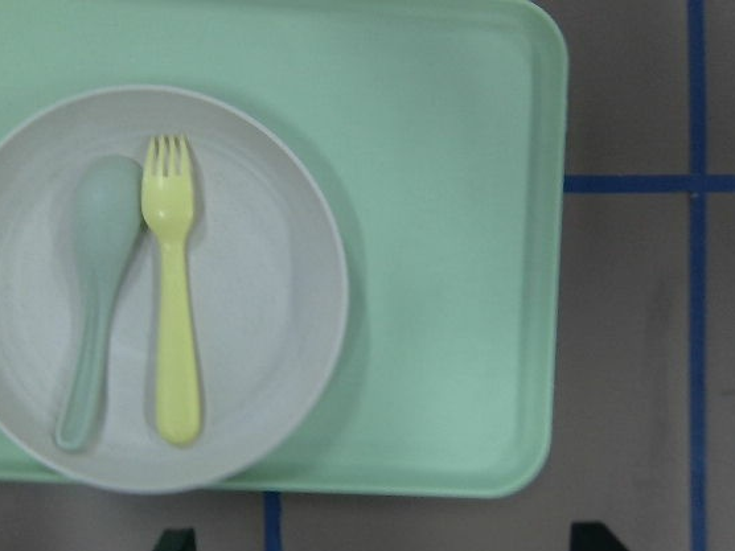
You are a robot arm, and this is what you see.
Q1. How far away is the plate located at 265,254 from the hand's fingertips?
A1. 20.0 cm in a straight line.

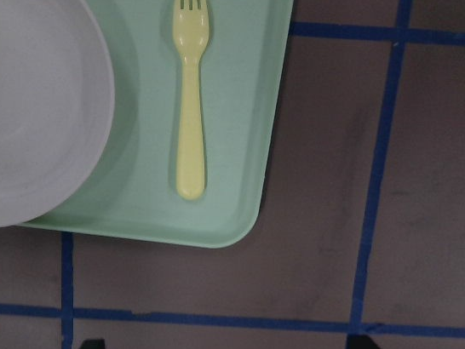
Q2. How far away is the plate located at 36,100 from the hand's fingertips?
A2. 23.0 cm in a straight line.

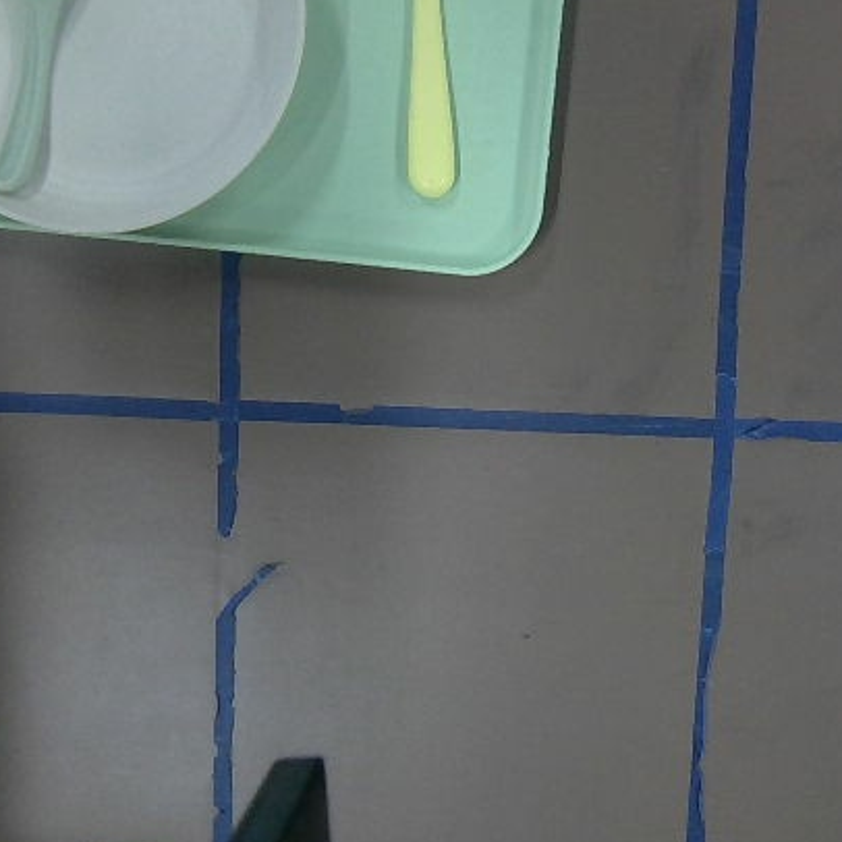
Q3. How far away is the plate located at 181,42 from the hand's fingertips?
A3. 41.9 cm in a straight line.

